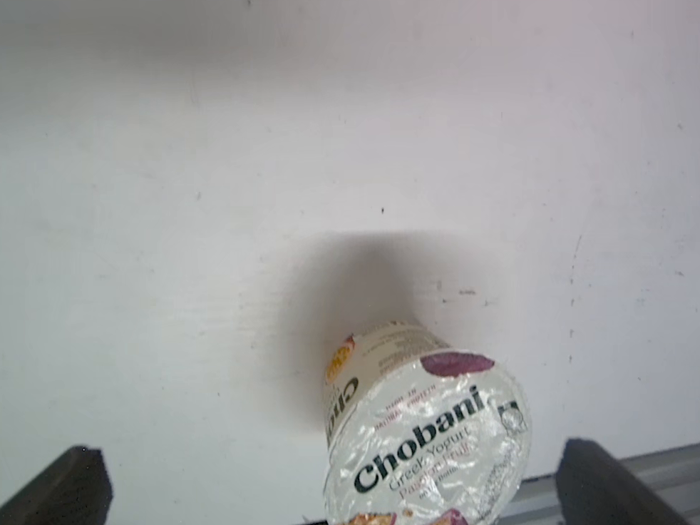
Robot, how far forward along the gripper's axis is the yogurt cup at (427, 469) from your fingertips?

~6.9 centimeters

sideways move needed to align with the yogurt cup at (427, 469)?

Right 3.8 centimeters

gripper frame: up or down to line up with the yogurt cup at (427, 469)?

Down

